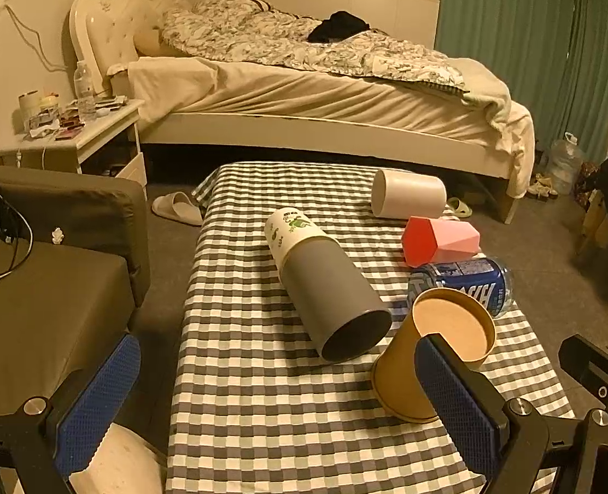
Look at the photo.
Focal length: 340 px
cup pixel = (404, 370)
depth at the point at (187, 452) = 0.208 m.
